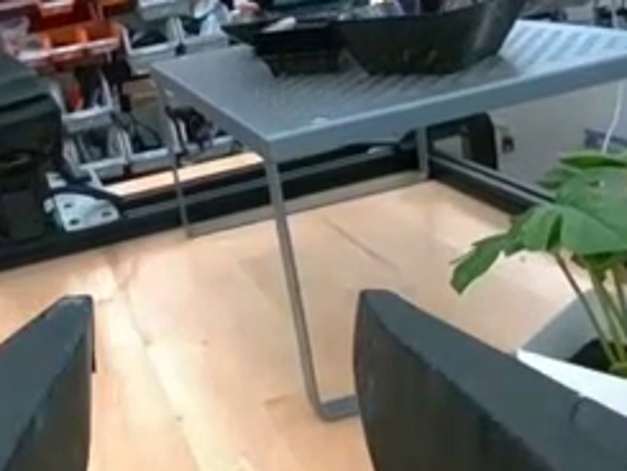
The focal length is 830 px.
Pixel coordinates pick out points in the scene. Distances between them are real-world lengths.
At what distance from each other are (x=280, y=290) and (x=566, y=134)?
3092mm

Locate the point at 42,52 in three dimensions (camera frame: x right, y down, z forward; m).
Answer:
(-0.726, -0.492, 2.106)

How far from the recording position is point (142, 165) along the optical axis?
2275mm

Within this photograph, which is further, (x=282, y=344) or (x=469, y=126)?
(x=469, y=126)

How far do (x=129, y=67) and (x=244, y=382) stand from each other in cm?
188.2

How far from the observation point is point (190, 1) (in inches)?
85.20

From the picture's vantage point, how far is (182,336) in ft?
1.793

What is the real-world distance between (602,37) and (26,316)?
1.396 feet

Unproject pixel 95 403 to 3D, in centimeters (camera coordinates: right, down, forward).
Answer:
(-12.8, 9.9, 47.6)

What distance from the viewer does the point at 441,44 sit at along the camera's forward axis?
45.4cm

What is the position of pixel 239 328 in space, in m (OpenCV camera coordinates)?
(-0.051, 0.062, 0.550)

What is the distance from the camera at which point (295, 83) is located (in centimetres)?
49.9

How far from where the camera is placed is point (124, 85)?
7.363ft

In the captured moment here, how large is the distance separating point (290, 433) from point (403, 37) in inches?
8.62

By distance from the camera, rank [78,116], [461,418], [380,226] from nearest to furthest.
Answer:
1. [461,418]
2. [380,226]
3. [78,116]

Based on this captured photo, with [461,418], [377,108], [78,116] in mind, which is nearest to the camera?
[461,418]

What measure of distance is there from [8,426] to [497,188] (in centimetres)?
64.5

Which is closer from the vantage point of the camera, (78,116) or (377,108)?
(377,108)

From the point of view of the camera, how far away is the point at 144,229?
0.735 m

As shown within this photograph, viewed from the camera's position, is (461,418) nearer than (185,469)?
Yes

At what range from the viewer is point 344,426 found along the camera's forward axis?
17.21 inches

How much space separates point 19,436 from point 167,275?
590 mm

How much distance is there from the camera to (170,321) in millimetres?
573
